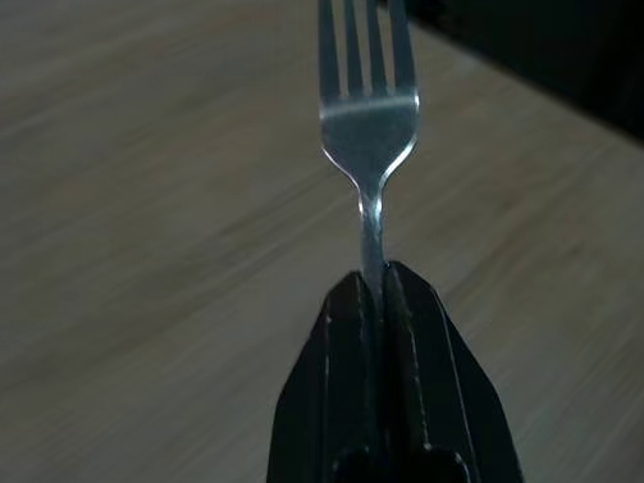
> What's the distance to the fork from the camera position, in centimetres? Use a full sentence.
The fork appears at a camera distance of 12.8 centimeters.
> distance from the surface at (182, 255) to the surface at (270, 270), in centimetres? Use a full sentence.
distance from the surface at (182, 255) to the surface at (270, 270) is roughly 4.9 centimeters
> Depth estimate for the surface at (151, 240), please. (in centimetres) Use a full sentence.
The distance between the lens and the surface at (151, 240) is 29.1 centimeters.
